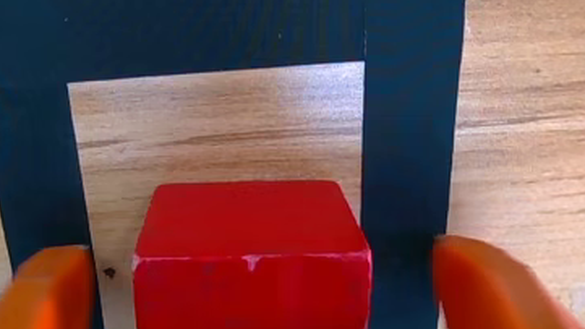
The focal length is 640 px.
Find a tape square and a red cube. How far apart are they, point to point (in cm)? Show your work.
Tape square: at (211, 15), depth ≈ 12.9 cm
Red cube: at (251, 299), depth ≈ 10.9 cm
Offset in the image plane ≈ 5.6 cm
Depth offset = 12.9 − 10.9 = 2.0 cm
Distance = √(offset in the image plane² + depth offset²) = √(5.6² + 2.0²) = 5.9 cm
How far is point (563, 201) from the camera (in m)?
0.14
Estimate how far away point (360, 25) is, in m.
0.13
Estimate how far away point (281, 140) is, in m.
0.14
